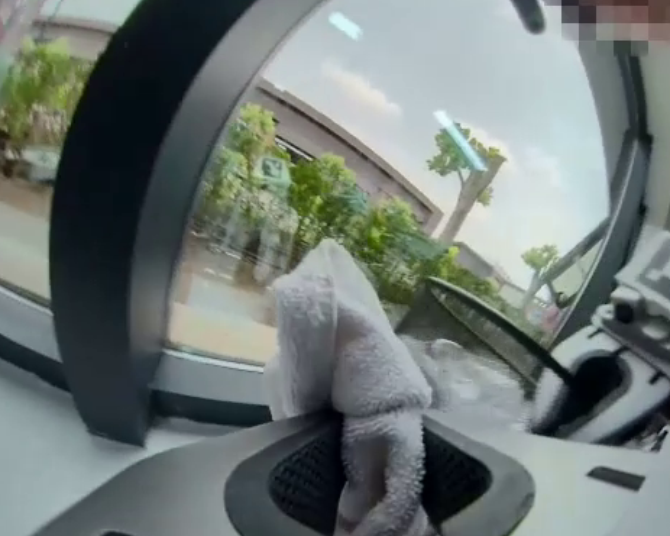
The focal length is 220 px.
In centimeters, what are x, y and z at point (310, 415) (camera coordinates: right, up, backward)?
(-1.4, -6.8, -8.9)

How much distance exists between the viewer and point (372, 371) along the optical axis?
8.7 cm

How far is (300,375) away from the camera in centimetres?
9.2

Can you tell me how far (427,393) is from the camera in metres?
0.083

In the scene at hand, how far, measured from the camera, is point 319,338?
3.65 inches

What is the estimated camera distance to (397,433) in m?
0.071

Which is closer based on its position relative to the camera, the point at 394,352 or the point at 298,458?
the point at 298,458

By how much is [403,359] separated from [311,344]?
0.042 metres

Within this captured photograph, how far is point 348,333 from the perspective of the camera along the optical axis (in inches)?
3.73

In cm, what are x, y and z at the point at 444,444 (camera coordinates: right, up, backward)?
(4.1, -6.8, -6.1)

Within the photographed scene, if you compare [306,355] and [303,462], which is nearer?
[303,462]

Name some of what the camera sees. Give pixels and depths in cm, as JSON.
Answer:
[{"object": "cloth", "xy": [346, 365], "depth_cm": 9.0}]

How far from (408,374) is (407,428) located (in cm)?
2.4

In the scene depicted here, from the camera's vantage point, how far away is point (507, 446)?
0.151ft

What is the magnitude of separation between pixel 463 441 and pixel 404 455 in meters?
0.027

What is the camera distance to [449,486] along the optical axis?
51 mm

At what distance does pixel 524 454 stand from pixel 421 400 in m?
0.048
